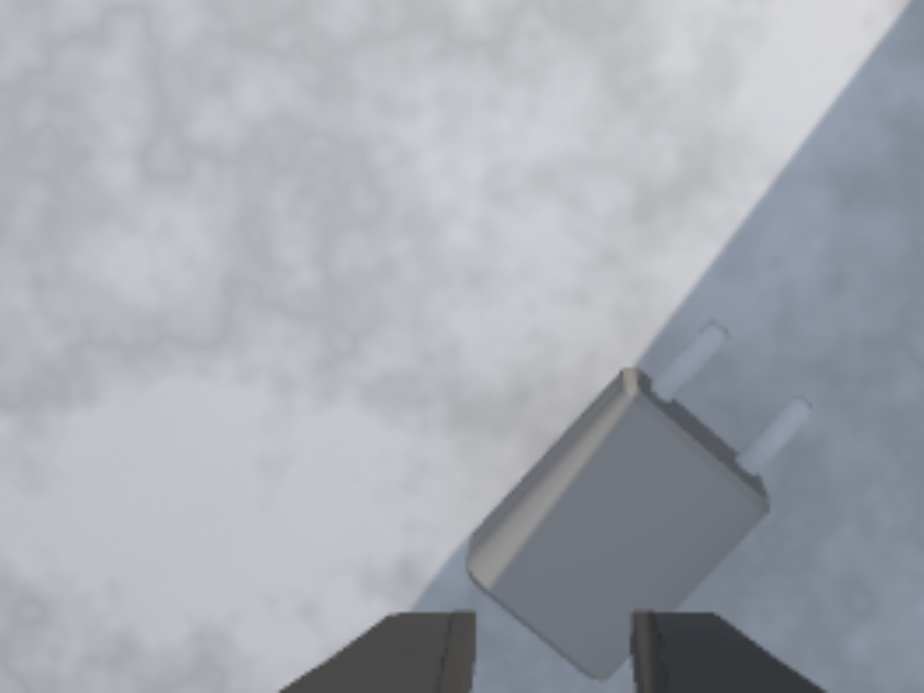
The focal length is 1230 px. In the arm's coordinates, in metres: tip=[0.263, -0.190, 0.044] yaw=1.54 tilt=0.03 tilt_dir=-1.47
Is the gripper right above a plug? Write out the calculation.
Plug: pixel (624, 512)
Going straight down, the gripper lands at: (570, 375)
Error right in the image ≈ 0.009 m
Error up in the image ≈ -0.017 m
Image right, in the arm's axes = (cos(yaw), sin(yaw)) = (cos(1.54), sin(1.54)) = (0.031, 1.000)
Image up, in the arm's axes = (-sin(yaw), cos(yaw)) = (-1.000, 0.031)
Move = error right · image right + error up · image up = 0.009 · (0.031, 1.000) + (-0.017) · (-1.000, 0.031) = (0.017, 0.008) m
Goal = tip + move = (0.263, -0.190) + (0.017, 0.008) = (0.280, -0.182) m
Length of the move = √(0.017² + 0.008²) = 0.019 m
Lined up (within 0.02 m)? 0.019 < 0.02, so yes
